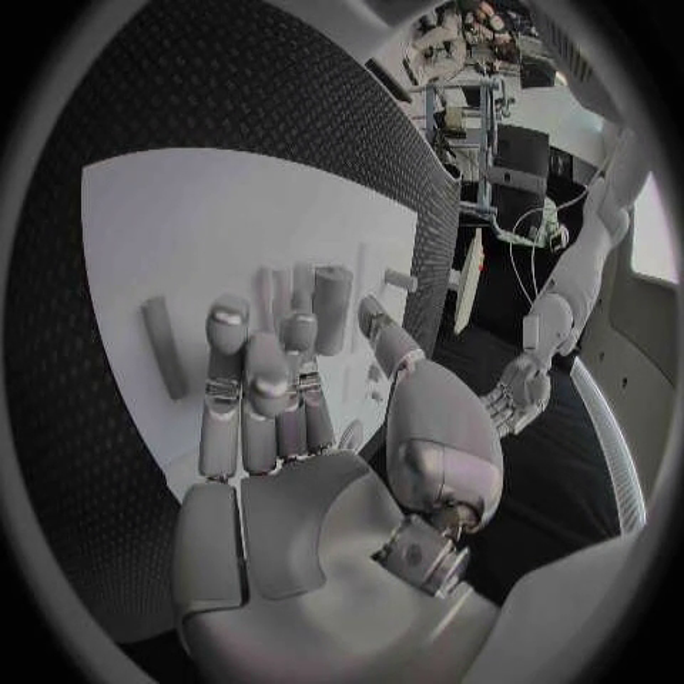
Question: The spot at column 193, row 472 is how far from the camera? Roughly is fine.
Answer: About 12 cm.

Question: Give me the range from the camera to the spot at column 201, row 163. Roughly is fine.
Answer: Depth: 8 cm.

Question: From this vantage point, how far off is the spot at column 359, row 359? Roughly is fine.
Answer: I'd estimate 27 cm.

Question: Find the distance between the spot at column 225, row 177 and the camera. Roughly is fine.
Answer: Looks like 9 cm.

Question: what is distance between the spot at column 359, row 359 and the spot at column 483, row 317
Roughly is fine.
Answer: 305 cm or so.

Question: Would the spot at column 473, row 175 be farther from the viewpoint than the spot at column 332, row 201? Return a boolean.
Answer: True

